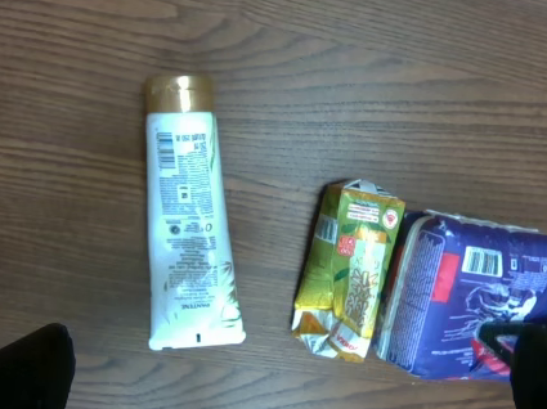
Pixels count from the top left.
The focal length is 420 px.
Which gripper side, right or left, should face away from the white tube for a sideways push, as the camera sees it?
right

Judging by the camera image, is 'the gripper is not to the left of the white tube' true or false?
true

